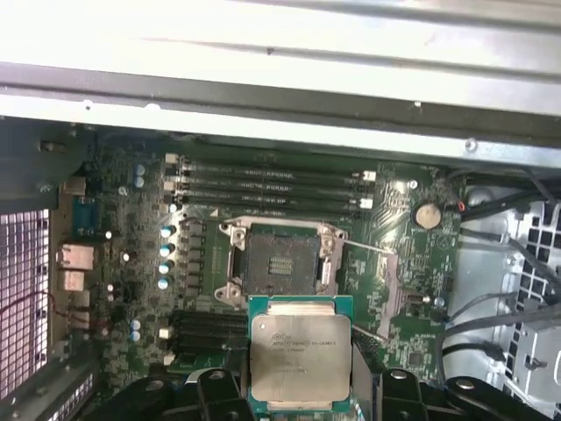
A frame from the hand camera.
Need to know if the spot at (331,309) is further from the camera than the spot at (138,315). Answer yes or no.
No.
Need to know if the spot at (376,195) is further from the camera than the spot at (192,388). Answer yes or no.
Yes.
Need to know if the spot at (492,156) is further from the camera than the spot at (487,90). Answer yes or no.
No.
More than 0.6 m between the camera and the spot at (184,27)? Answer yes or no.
No.
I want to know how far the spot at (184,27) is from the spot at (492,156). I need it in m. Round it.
Around 0.26 m.
